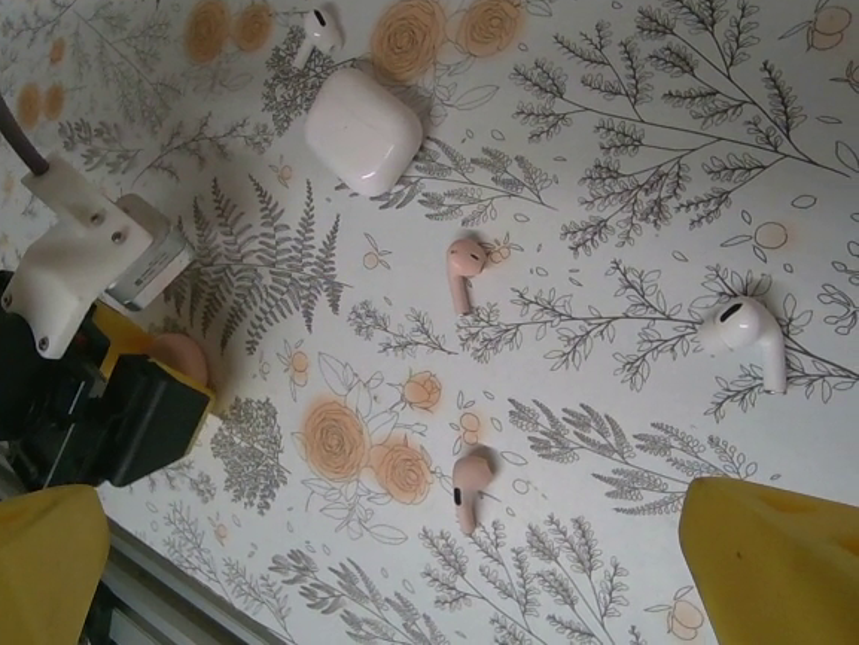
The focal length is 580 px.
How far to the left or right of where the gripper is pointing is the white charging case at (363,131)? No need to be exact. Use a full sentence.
Measured left/right from the fingertips, the white charging case sits 1 cm left.
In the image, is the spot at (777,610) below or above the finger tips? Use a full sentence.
In the image, the spot at (777,610) is below the finger tips.
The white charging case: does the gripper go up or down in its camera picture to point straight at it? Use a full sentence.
Seen from the hand camera, aiming at the white charging case calls for a shift up.
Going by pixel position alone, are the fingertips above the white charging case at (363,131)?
No.
